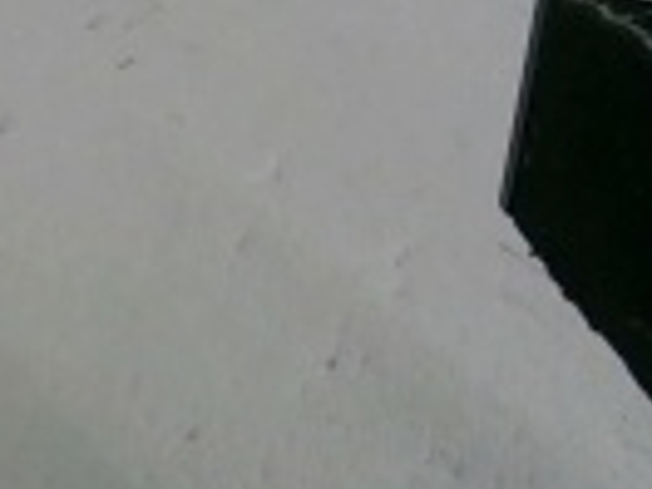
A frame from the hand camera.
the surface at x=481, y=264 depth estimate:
0.21 m
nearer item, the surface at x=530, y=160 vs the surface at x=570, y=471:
the surface at x=530, y=160
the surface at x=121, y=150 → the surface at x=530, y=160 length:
0.11 m
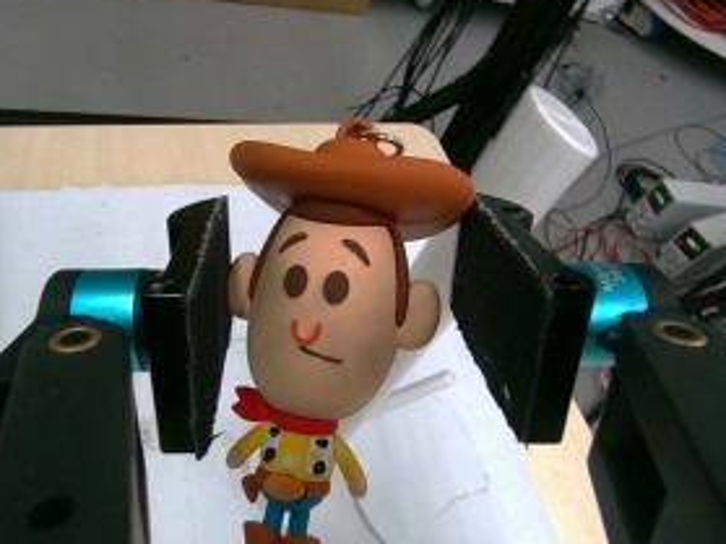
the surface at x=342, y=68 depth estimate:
1.71 m
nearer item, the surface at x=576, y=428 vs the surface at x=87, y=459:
the surface at x=87, y=459
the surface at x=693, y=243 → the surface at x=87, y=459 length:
1.69 m
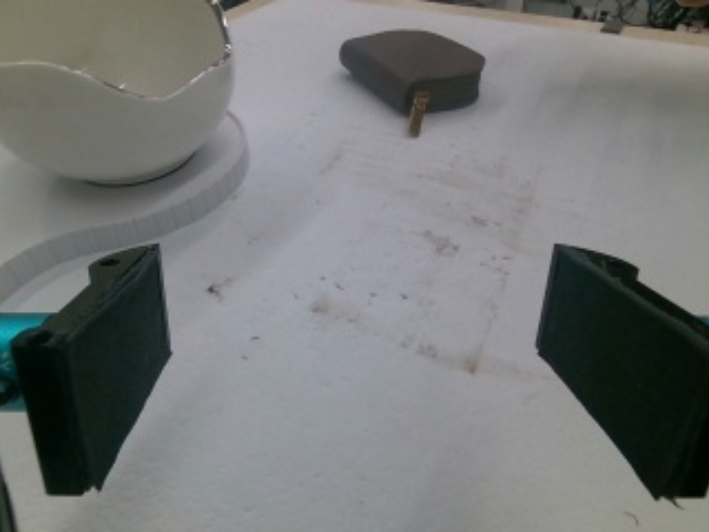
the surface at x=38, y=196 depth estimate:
0.25 m
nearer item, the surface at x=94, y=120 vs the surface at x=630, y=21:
the surface at x=94, y=120
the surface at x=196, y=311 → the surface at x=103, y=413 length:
0.14 m
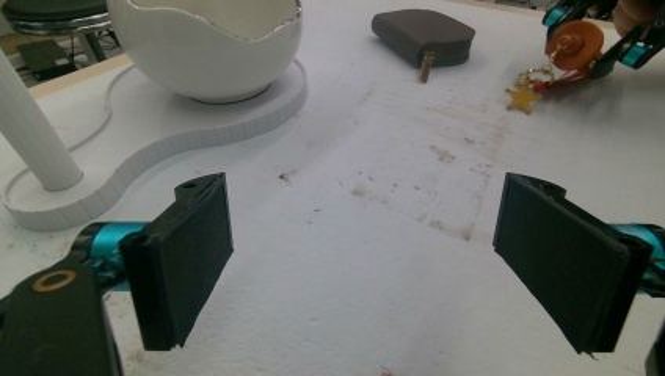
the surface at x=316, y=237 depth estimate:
0.19 m
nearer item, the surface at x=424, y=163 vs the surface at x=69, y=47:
the surface at x=424, y=163
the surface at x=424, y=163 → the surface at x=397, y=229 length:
0.07 m
